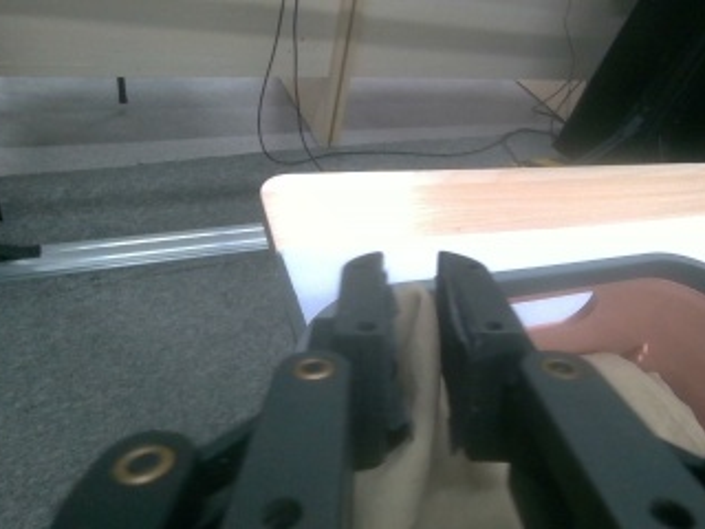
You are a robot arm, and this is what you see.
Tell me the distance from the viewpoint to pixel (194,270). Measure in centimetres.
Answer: 110 centimetres
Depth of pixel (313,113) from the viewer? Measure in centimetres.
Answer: 150 centimetres
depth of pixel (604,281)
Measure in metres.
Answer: 0.19 metres
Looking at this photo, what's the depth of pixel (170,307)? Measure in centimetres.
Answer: 102 centimetres
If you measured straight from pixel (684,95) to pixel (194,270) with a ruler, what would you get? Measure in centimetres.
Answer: 142 centimetres
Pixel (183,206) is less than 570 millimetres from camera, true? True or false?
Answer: false
